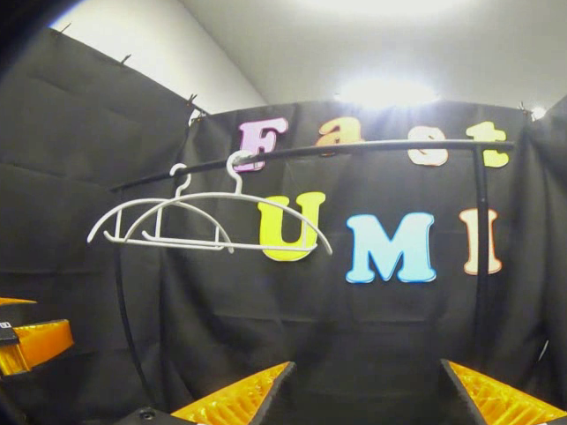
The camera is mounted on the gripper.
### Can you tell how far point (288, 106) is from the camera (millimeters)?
about 1394 mm

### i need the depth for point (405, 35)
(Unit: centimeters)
about 168.8 cm

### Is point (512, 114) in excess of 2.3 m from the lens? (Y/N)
N

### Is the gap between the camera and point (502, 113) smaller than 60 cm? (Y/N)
N

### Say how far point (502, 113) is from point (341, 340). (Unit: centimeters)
about 138.8 cm

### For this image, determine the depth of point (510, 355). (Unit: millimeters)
about 665 mm

